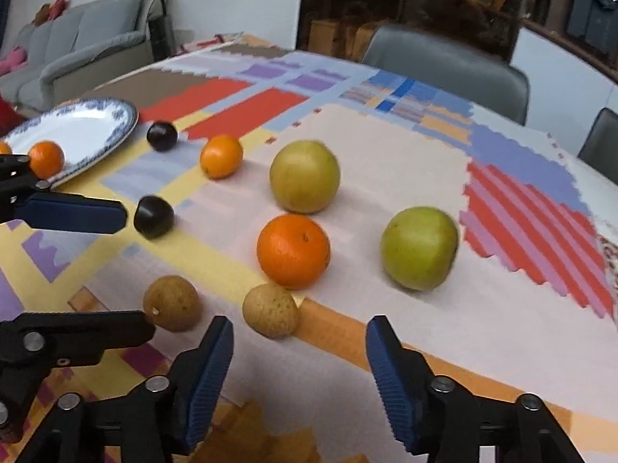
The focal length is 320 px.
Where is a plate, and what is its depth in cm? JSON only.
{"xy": [86, 128], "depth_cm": 29.2}
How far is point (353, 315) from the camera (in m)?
0.17
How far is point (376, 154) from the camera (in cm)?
29.9
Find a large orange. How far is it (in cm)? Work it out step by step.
Location: (293, 246)
Opposite edges: (266, 224), (319, 276)
Apparent size = √((319 - 266)² + (276 - 224)²) = 74 px
Real size ≈ 3.9 cm
Depth = focal length · real size / apparent size = 320 · 3.9 / 74 = 16.9 cm
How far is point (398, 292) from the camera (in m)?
0.18
